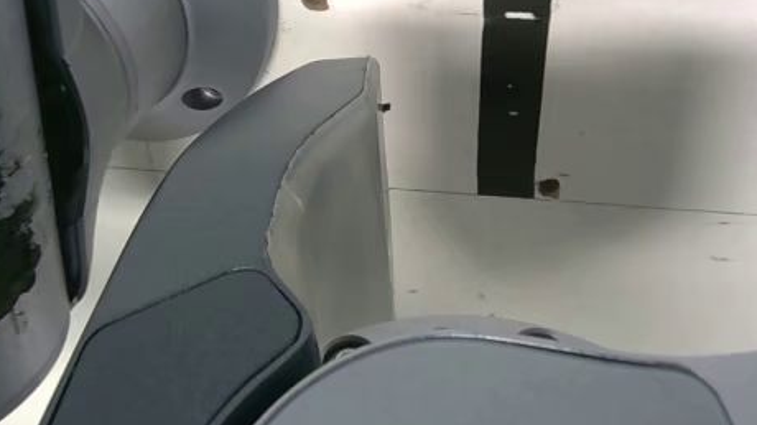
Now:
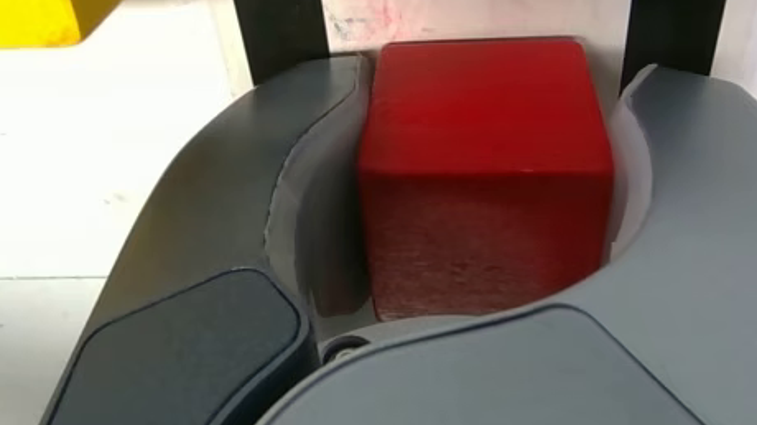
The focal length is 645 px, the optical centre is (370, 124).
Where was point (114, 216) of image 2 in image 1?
out of view
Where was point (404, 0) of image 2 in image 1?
out of view
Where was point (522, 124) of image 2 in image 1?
out of view
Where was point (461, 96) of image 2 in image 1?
out of view
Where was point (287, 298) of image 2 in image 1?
on the gripper
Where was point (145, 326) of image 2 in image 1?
on the gripper
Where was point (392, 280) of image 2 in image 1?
out of view
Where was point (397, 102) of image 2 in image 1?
out of view
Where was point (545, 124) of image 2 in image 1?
out of view
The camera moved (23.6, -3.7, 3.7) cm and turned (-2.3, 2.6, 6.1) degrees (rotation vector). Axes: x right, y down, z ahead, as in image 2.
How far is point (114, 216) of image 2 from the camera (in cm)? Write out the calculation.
Same point in image 1: out of view, so can't triangulate
Depth ≈ 16.9 cm
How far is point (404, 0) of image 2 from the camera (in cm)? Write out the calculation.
Same point in image 1: out of view, so can't triangulate
Depth ≈ 13.0 cm
